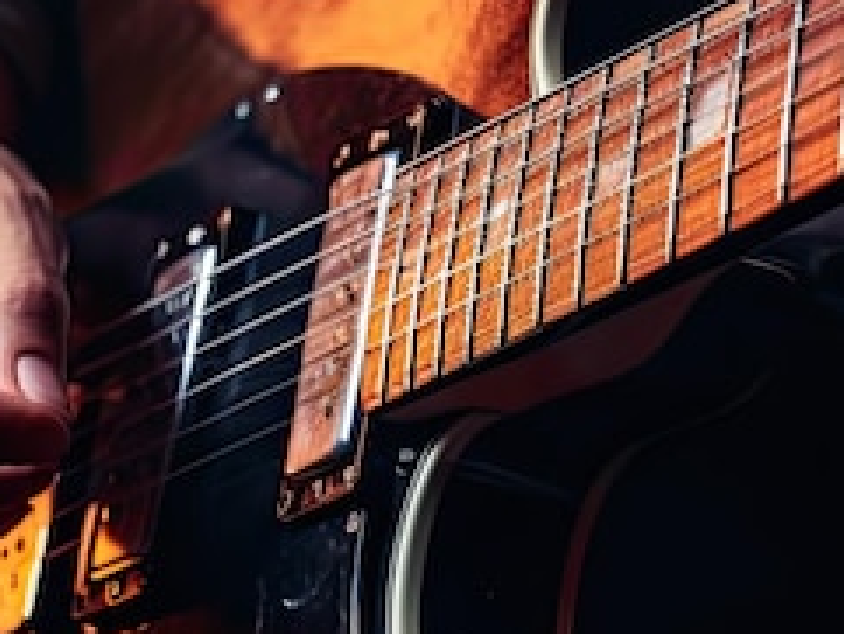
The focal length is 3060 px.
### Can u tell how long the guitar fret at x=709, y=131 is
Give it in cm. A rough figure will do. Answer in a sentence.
The longest visible dimension of the guitar fret at x=709, y=131 is 6 cm.

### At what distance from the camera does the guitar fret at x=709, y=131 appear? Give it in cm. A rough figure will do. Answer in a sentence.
The estimated depth of the guitar fret at x=709, y=131 from the camera is 67 cm.

